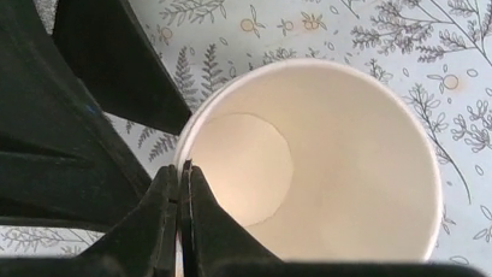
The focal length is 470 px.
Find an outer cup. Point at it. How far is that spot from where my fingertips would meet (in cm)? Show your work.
Where the fingertips would meet: pixel (181, 177), depth ≈ 14.9 cm
Outer cup: pixel (309, 152), depth ≈ 20.4 cm
Ahead = object depth − fingertip depth = 20.4 − 14.9 = 5.5 cm
Right of the fingertips ≈ 5.5 cm
Down from the fingertips ≈ -0.4 cm
Total distance = √(ahead² + right² + down²) = √(5.5² + 5.5² + (-0.4)²) = 7.8 cm
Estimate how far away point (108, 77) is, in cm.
22.9
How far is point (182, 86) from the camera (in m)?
0.331
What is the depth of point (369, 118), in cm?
16.8
